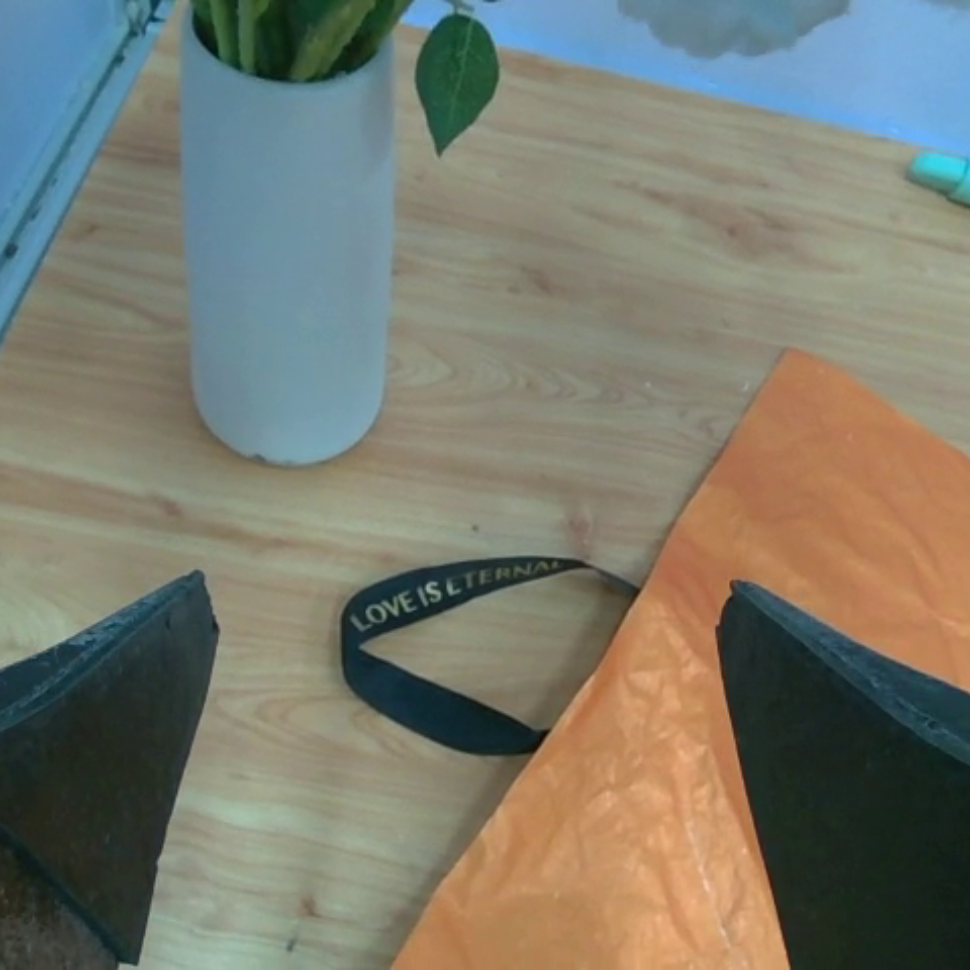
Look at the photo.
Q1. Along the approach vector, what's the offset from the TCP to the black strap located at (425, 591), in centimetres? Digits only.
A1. 15.0

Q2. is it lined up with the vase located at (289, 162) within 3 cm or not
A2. No.

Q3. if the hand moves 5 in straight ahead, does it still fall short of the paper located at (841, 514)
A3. Yes.

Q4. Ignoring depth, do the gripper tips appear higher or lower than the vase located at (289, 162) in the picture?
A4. Lower.

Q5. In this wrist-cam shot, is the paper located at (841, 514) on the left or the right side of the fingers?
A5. right

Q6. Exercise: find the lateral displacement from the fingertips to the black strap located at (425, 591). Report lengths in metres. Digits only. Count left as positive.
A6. 0.023

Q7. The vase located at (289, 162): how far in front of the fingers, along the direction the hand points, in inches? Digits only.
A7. 7.9

